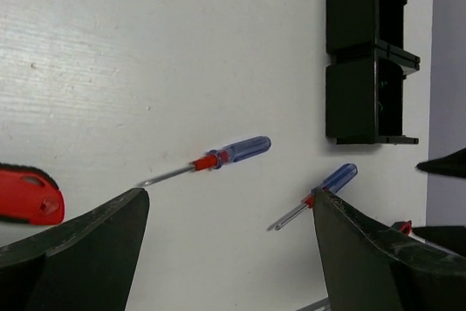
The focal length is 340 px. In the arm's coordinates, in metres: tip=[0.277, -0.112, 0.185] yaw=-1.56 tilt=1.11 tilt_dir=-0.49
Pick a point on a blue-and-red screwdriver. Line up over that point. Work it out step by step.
Blue-and-red screwdriver: pixel (243, 150)
Going straight down, the gripper lands at: (88, 182)
Error right in the picture ~ 0.154 m
Error up in the picture ~ 0.029 m
Picture right, in the arm's axes = (cos(yaw), sin(yaw)) = (cos(-1.56), sin(-1.56)) = (0.011, -1.000)
Picture up, in the arm's axes = (-sin(yaw), cos(yaw)) = (1.000, 0.011)
Move = error right * picture right + error up * picture up = 0.154 * (0.011, -1.000) + 0.029 * (1.000, 0.011) = (0.031, -0.154) m
New position = tip + move = (0.277, -0.112) + (0.031, -0.154) = (0.308, -0.266) m
Length of the move = sqrt(0.031**2 + (-0.154)**2) = 0.157 m
Lined up before moving (within 0.02 m)? 0.157 >= 0.02, so no
